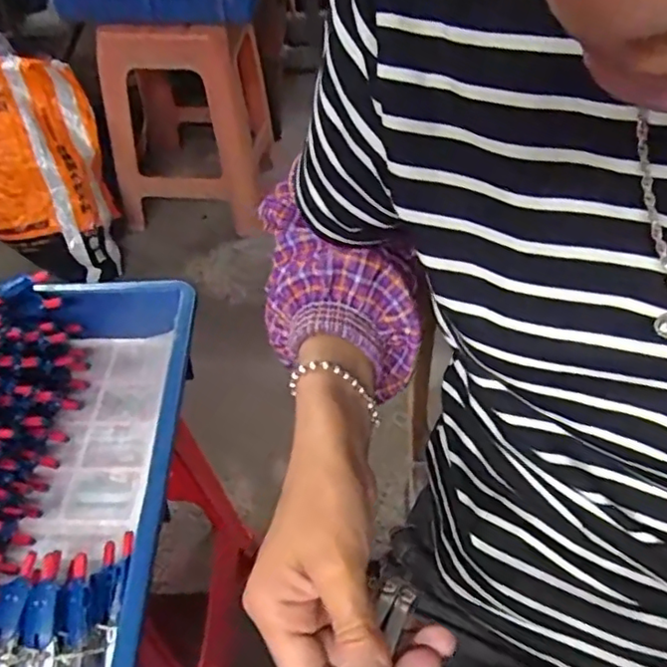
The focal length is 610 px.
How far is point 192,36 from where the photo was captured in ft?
3.803

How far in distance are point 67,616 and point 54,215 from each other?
1.028m

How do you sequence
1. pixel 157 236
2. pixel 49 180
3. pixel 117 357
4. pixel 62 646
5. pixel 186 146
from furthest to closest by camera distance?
pixel 186 146 → pixel 157 236 → pixel 49 180 → pixel 117 357 → pixel 62 646

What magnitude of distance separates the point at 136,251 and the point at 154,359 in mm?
891

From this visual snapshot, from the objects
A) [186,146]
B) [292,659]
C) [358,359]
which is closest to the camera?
[292,659]

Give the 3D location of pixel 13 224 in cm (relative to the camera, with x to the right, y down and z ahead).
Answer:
(-64.0, -21.8, 122.3)

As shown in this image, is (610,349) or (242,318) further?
(242,318)

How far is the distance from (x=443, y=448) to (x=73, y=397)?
349 millimetres

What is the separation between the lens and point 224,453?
1.128m

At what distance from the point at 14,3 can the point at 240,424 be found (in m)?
1.929

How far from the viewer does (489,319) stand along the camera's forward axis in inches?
11.04

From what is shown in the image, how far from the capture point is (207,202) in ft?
5.155

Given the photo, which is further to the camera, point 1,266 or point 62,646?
point 1,266

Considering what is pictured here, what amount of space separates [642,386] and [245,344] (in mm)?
1093

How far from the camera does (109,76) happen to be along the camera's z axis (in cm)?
125.3

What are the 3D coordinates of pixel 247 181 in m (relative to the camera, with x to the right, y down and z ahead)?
(-0.195, -0.344, 1.385)

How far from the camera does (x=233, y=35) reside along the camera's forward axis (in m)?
1.248

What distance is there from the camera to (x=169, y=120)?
163.1 cm

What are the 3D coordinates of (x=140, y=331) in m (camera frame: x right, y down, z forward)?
(-0.192, -0.002, 0.609)

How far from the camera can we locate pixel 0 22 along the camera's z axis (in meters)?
2.065

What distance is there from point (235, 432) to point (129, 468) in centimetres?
64.2

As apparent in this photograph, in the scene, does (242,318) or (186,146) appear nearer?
(242,318)

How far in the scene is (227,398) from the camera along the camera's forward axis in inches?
47.89
